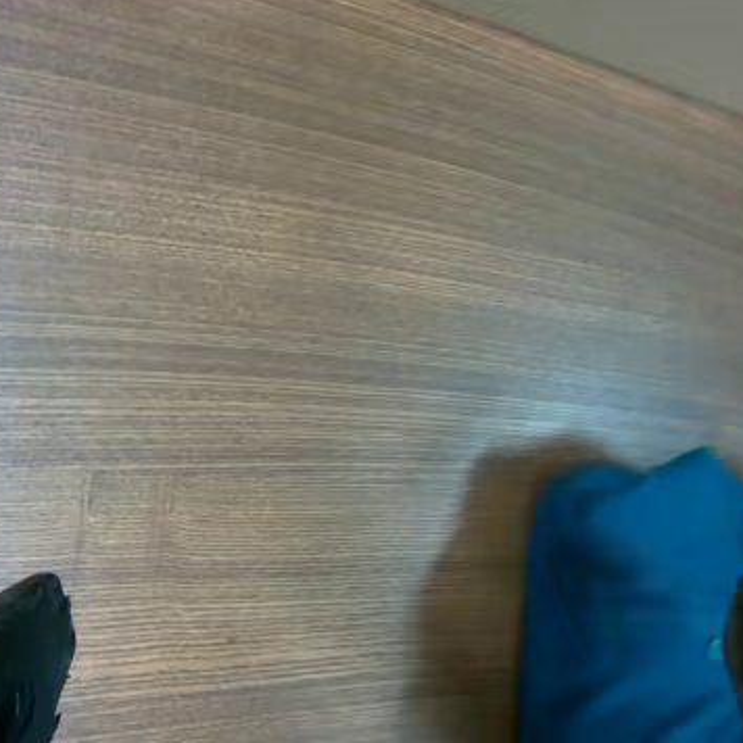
Compute the distance between the fingertips and the blue garment seen at x=650, y=541.
Answer: 32.0 cm.
